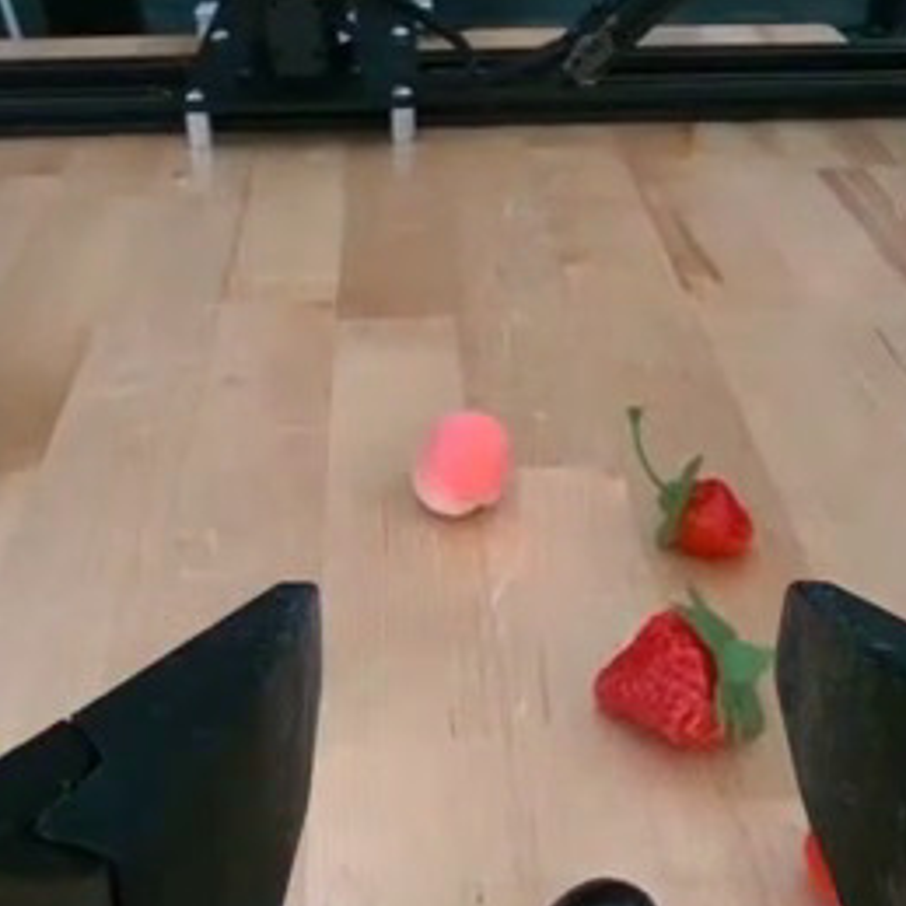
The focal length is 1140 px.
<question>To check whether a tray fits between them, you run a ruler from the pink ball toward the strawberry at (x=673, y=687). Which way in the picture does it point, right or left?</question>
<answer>right</answer>
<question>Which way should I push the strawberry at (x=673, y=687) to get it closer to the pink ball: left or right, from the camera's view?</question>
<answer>left</answer>
